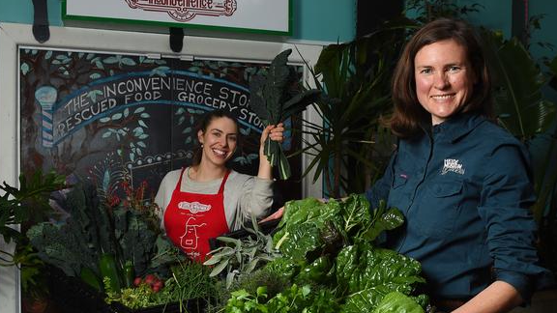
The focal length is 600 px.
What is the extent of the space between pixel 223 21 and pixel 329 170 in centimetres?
112

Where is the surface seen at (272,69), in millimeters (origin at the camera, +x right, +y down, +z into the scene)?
(-22, -314, 2136)

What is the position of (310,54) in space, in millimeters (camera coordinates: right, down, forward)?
(203, -638, 3716)

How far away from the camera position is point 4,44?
313cm

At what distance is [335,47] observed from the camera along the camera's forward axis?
3.36 metres

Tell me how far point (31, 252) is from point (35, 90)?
2.90ft

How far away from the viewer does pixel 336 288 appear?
5.08 feet

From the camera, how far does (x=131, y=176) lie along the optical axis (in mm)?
3383

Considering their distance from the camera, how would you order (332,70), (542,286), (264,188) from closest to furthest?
1. (542,286)
2. (264,188)
3. (332,70)

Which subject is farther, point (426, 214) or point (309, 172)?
point (309, 172)

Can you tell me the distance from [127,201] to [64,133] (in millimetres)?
510

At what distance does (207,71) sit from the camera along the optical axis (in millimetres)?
3539

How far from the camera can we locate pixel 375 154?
3.62 metres

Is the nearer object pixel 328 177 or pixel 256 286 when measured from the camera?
pixel 256 286

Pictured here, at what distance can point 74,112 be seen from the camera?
3.30 m

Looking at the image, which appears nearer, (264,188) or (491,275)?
(491,275)

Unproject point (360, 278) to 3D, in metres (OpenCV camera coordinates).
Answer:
(0.21, 0.32, 1.55)

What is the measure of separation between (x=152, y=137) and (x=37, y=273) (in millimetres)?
963

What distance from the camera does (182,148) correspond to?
11.4 ft

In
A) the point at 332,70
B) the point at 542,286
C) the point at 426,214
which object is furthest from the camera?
the point at 332,70

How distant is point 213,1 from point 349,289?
7.70ft

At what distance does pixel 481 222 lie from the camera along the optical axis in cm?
160

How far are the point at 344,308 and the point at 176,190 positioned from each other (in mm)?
1976
